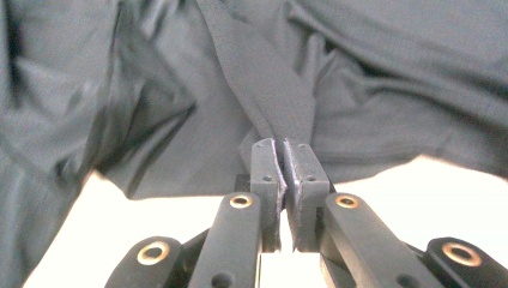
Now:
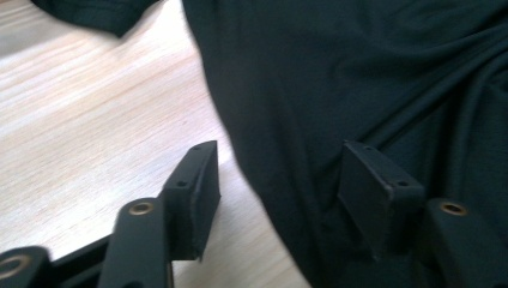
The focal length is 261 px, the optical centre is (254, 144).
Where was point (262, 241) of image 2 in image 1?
out of view
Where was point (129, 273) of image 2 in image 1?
on the gripper
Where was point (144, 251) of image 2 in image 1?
on the gripper
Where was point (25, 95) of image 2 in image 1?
out of view
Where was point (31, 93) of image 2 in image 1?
out of view
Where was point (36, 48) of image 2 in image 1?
out of view
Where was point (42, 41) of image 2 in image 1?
out of view
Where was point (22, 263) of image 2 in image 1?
on the gripper
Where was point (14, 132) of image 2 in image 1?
out of view
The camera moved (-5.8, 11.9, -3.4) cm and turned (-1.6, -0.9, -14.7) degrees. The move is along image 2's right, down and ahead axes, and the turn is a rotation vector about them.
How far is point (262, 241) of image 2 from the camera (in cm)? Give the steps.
In image 1: out of view, so can't triangulate
Depth by eye ≈ 11.1 cm
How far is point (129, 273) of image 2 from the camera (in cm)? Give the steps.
In image 1: it moves with the camera, so can't triangulate
Depth by eye ≈ 4.8 cm
